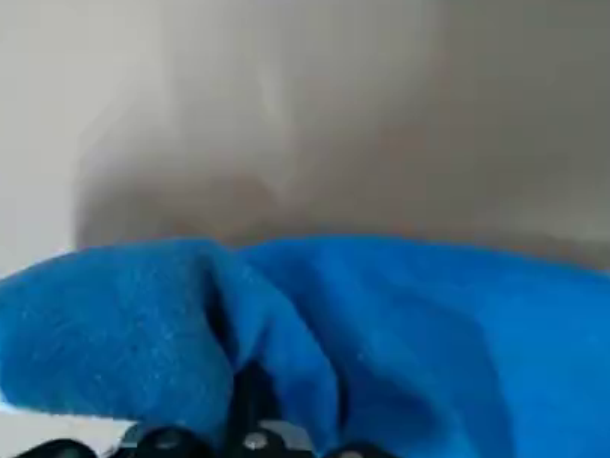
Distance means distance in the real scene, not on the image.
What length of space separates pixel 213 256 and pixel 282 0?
68mm

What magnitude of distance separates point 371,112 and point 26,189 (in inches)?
4.30

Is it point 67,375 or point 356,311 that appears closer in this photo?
point 67,375

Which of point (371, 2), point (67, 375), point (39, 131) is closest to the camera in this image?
point (67, 375)

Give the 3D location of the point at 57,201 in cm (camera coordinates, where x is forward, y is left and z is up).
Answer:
(17.7, 7.7, 0.9)

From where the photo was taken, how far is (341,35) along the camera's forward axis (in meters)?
0.149

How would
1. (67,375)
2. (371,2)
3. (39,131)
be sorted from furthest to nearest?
(39,131)
(371,2)
(67,375)

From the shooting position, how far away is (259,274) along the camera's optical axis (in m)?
0.141

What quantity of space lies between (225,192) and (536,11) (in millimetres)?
93

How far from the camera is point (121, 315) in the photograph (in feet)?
0.404

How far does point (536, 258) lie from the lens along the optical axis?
0.519 feet

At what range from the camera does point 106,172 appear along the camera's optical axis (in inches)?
6.76

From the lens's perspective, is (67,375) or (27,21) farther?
(27,21)

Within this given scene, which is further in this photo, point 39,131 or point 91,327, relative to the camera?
point 39,131

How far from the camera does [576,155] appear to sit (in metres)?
0.151

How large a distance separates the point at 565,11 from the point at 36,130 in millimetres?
147

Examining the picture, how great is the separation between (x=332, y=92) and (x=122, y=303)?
0.076m

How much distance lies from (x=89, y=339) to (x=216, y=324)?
28 mm

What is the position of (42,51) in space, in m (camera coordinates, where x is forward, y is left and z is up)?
(0.162, 0.076, 0.051)

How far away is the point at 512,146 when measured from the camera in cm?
15.2

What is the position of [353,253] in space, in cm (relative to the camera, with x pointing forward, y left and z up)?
(15.3, -1.2, -0.6)

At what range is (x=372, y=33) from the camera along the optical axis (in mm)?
148

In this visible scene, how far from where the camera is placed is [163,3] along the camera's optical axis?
0.500 ft
